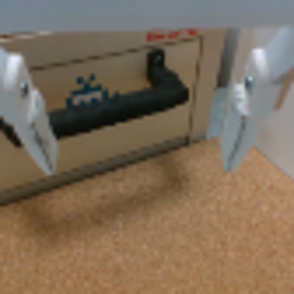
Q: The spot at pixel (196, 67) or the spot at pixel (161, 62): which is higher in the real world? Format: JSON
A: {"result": "spot at pixel (161, 62)"}
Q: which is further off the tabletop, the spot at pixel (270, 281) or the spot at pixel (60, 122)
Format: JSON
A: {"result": "spot at pixel (60, 122)"}
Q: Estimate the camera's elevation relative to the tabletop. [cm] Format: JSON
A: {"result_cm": 38.6}
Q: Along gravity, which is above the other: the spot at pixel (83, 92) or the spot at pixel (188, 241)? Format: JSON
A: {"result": "spot at pixel (83, 92)"}
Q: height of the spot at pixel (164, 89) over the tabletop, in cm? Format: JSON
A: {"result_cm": 15.5}
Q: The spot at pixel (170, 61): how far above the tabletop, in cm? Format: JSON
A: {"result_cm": 15.4}
